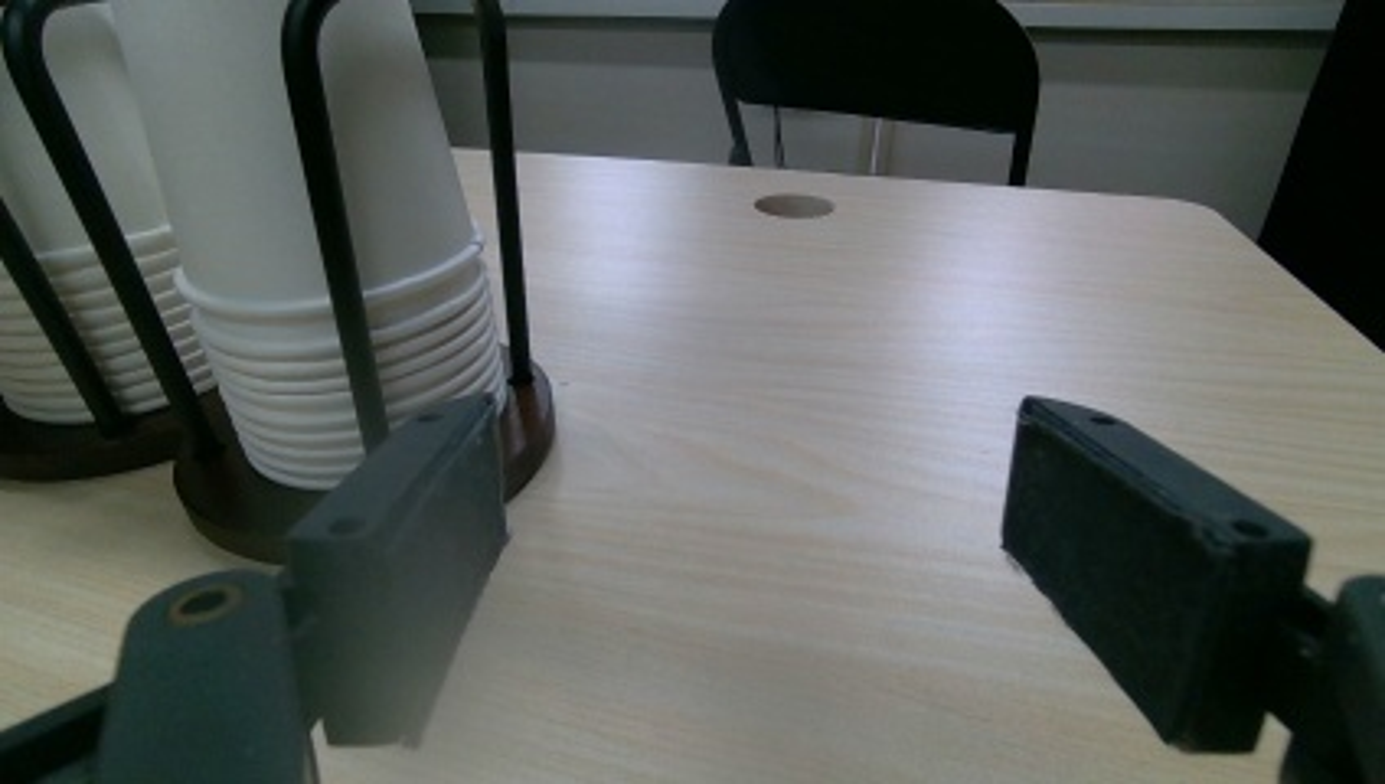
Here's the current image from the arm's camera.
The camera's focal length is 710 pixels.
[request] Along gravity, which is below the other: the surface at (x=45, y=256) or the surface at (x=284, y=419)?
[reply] surface at (x=284, y=419)
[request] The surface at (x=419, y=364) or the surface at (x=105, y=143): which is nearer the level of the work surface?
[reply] surface at (x=419, y=364)
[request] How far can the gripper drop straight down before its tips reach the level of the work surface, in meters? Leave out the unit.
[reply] 0.066
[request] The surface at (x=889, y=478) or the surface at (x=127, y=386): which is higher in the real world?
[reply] surface at (x=127, y=386)
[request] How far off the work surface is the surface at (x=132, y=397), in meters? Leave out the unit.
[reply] 0.019
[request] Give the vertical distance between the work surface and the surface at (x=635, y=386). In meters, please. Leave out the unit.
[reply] 0.000
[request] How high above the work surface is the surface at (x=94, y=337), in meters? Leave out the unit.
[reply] 0.039
